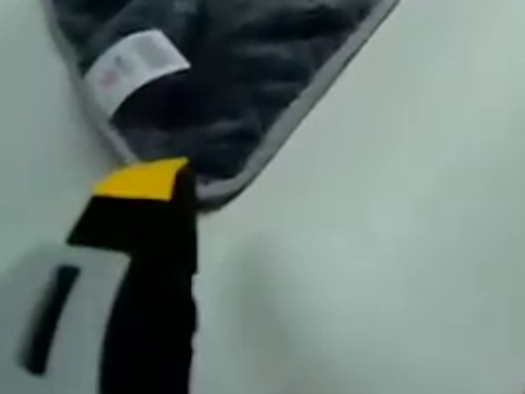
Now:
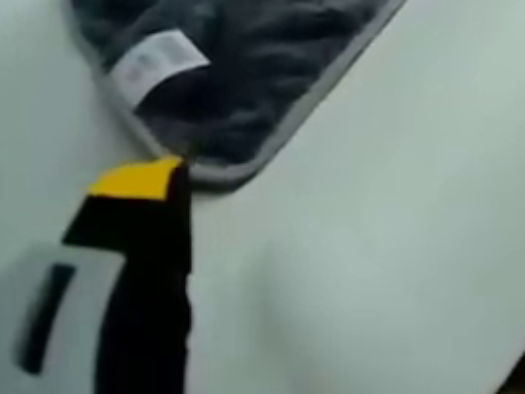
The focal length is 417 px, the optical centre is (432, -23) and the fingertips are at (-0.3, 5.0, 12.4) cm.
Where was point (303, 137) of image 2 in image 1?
[294, 144]
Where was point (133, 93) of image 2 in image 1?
[108, 100]
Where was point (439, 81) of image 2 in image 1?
[439, 85]
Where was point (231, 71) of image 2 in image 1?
[215, 74]
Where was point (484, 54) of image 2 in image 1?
[487, 54]
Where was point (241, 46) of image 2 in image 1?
[227, 44]
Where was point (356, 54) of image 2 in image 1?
[350, 54]
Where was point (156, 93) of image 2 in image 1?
[133, 101]
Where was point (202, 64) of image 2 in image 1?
[182, 67]
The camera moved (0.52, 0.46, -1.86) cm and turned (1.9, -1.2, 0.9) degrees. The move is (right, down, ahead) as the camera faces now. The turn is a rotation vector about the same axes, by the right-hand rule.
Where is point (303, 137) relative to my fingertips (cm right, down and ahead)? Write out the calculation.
Same point in image 1: (294, 144)
Lens distortion: too large to triangulate
Estimated depth ≈ 18.4 cm
Right of the camera ≈ -6.3 cm
Down from the camera ≈ 7.7 cm
From the fingertips = (right, down, depth) − fingertips = (-6.3, 7.7, 18.4) − (-0.3, 5.0, 12.4) = (-6.0, 2.7, 6.0) cm
Between the fingers? no
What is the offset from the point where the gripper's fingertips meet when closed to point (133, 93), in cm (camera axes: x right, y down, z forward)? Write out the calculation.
Same point in image 1: (108, 100)
Lens distortion: too large to triangulate
Estimated depth ≈ 15.2 cm
Right of the camera ≈ -14.0 cm
Down from the camera ≈ 5.4 cm
From the fingertips = (right, down, depth) − fingertips = (-14.0, 5.4, 15.2) − (-0.3, 5.0, 12.4) = (-13.7, 0.4, 2.8) cm
Between the fingers? no
